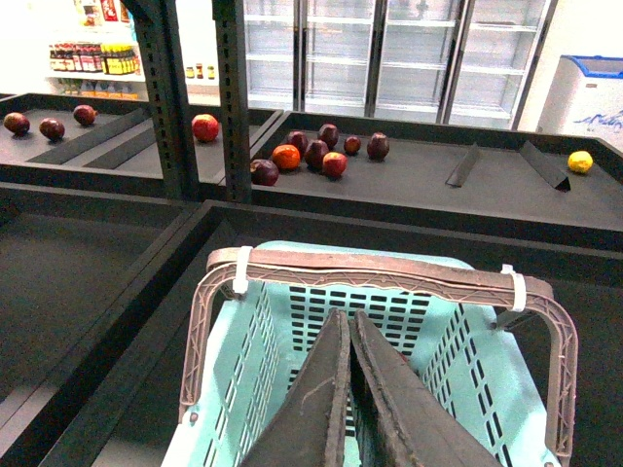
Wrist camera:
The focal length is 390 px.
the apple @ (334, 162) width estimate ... 3.0 in
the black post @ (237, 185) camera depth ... 34.8 in
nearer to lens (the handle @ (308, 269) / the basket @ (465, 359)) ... the handle
